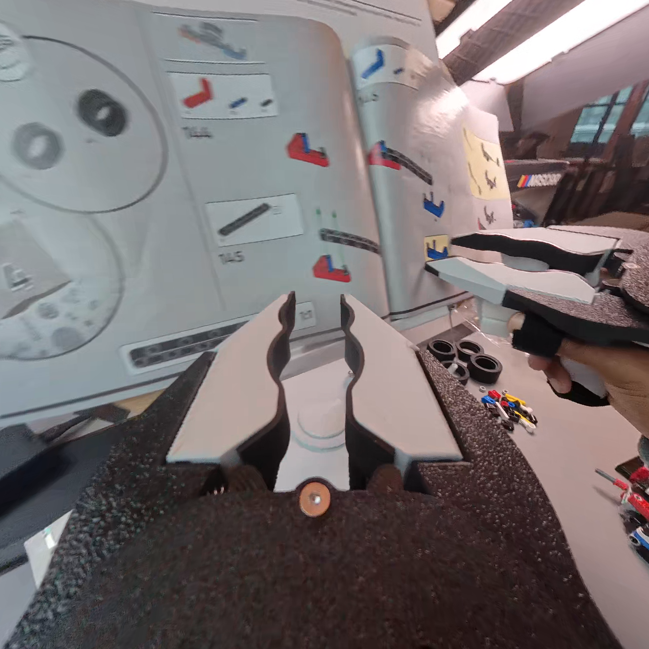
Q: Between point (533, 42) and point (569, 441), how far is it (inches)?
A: 20.0 inches.
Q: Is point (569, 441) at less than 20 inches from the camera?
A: Yes.
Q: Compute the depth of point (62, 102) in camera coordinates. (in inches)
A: 4.9 inches.
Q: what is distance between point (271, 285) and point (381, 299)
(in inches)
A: 3.1 inches.
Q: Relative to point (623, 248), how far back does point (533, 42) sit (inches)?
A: 7.3 inches.
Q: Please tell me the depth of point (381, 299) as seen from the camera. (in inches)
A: 7.7 inches.
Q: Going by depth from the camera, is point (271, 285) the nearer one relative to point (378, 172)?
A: Yes.
